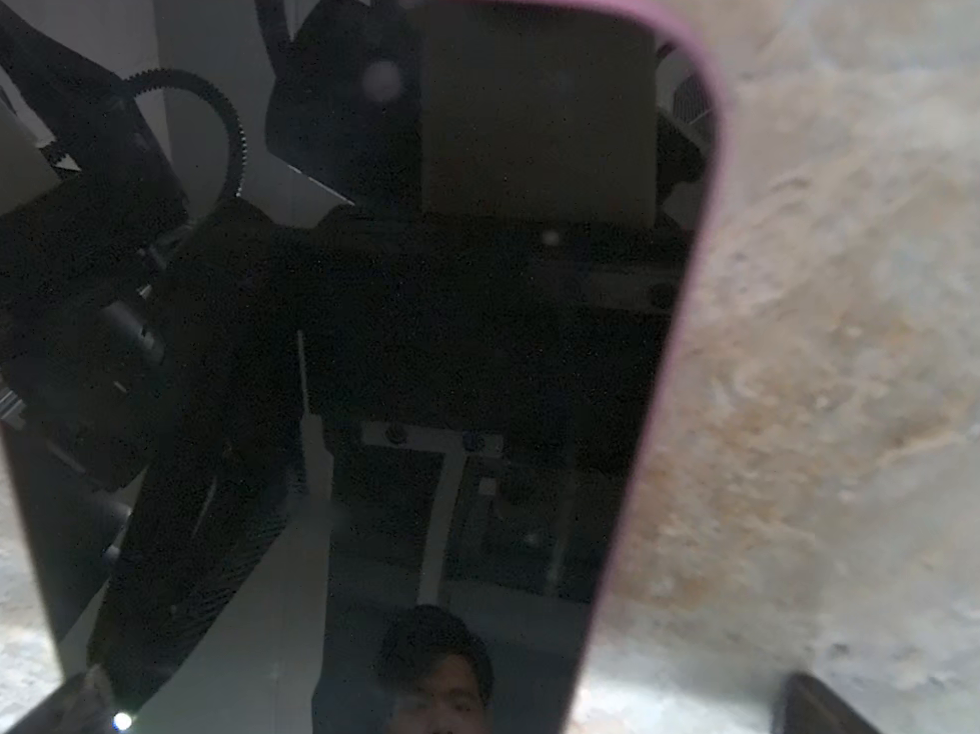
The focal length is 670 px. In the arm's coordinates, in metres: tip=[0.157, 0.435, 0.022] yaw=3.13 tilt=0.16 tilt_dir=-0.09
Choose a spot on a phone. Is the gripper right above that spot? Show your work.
Phone: pixel (333, 328)
Spot straight below the gripper: (426, 672)
Offset right in the image ≈ -0.012 m
Offset up in the image ≈ 0.053 m
Image right, in the arm's axes = (cos(yaw), sin(yaw)) = (cos(3.13), sin(3.13)) = (-1.000, 0.012)
Image up, in the arm's axes = (-sin(yaw), cos(yaw)) = (-0.012, -1.000)
Move = offset right · image right + offset up · image up = -0.012 · (-1.000, 0.012) + 0.053 · (-0.012, -1.000) = (0.011, -0.053) m
Goal = tip + move = (0.157, 0.435) + (0.011, -0.053) = (0.168, 0.382) m
Length of the move = √(0.011² + (-0.053)²) = 0.054 m
Lined up (within 0.02 m)? 0.054 ≥ 0.02, so no
